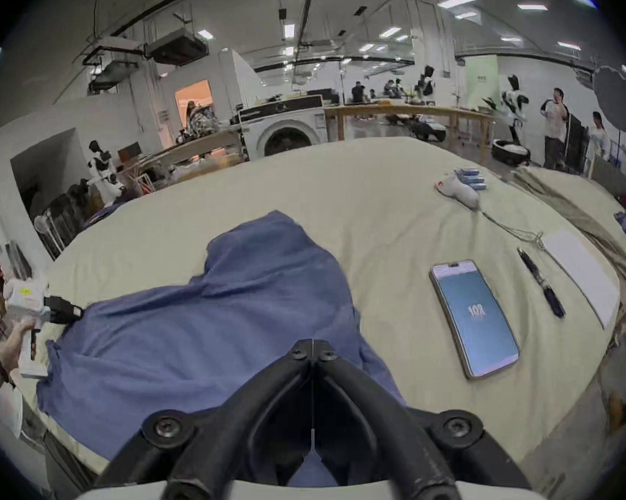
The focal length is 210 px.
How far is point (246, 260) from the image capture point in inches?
11.99

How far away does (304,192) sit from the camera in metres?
0.510

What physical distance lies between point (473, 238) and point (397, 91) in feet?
22.376

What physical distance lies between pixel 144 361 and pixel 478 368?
39.5cm

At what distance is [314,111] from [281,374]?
5.055 feet

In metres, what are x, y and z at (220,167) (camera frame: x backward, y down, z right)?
(-1.612, -0.714, -0.796)

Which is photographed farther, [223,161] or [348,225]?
[223,161]

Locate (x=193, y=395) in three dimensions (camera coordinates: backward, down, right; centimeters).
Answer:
(-16.4, 15.5, -12.8)

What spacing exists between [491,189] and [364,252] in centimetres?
44.8

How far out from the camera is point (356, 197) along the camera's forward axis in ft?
1.475

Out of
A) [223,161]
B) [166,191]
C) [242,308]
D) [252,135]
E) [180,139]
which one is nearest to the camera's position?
[242,308]

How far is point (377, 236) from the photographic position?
0.330m

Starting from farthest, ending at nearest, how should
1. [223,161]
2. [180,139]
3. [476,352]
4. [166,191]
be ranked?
1. [180,139]
2. [223,161]
3. [166,191]
4. [476,352]

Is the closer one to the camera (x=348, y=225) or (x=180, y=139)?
(x=348, y=225)

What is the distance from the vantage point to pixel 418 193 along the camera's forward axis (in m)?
0.425

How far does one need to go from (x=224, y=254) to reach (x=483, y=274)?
382 mm

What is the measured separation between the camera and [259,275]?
0.927 feet

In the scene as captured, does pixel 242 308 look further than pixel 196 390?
Yes

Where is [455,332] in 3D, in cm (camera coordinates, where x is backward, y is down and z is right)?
(-18.0, 8.8, 15.2)

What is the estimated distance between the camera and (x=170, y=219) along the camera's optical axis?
54.8 centimetres

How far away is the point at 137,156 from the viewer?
3744 mm

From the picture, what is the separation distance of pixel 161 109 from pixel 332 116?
6053mm

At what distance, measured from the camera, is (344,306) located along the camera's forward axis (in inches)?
8.82
